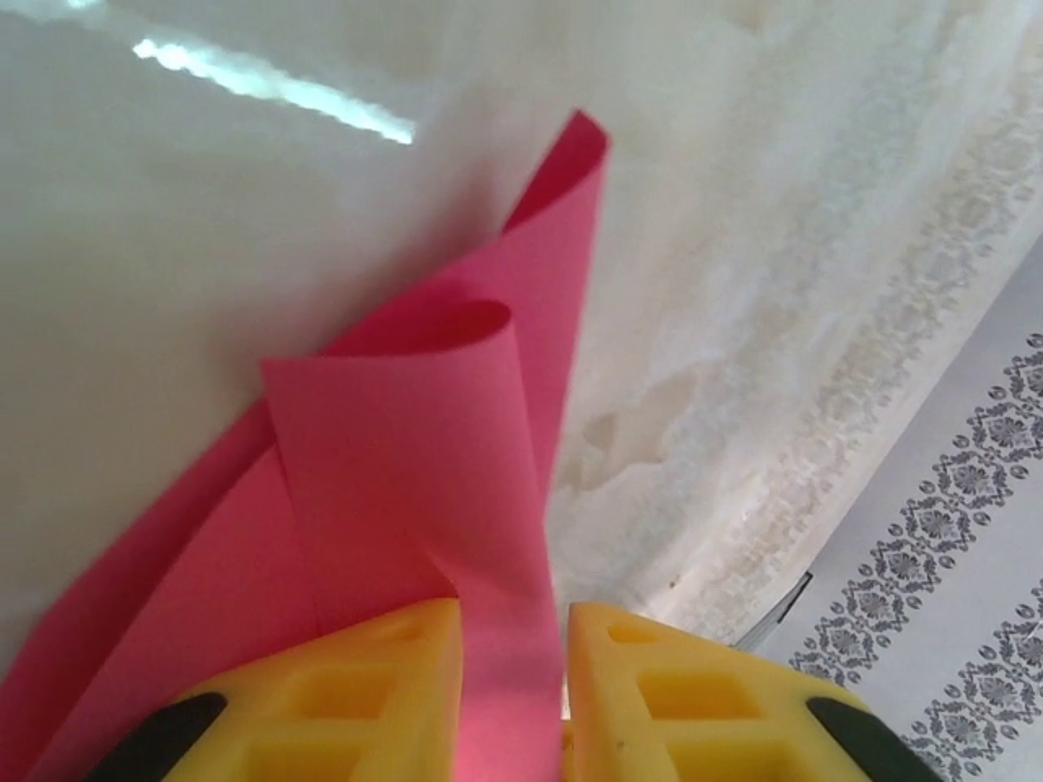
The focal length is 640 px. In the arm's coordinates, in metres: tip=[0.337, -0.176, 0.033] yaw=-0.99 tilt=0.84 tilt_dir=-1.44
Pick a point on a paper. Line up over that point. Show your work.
Paper: pixel (409, 473)
Where the gripper would land: (511, 626)
Gap right in the picture ≈ -0.006 m
Gap up in the picture ≈ 0.031 m
Picture right, in the arm's axes = (cos(yaw), sin(yaw)) = (cos(-0.99), sin(-0.99)) = (0.549, -0.836)
Picture up, in the arm's axes = (-sin(yaw), cos(yaw)) = (0.836, 0.549)
Move = gap right × picture right + gap up × picture up = -0.006 × (0.549, -0.836) + 0.031 × (0.836, 0.549) = (0.023, 0.022) m
Goal = tip + move = (0.337, -0.176) + (0.023, 0.022) = (0.360, -0.154) m
Distance to move = √(0.023² + 0.022²) = 0.032 m
Lined up to begin with (within 0.02 m)? 0.032 ≥ 0.02, so no
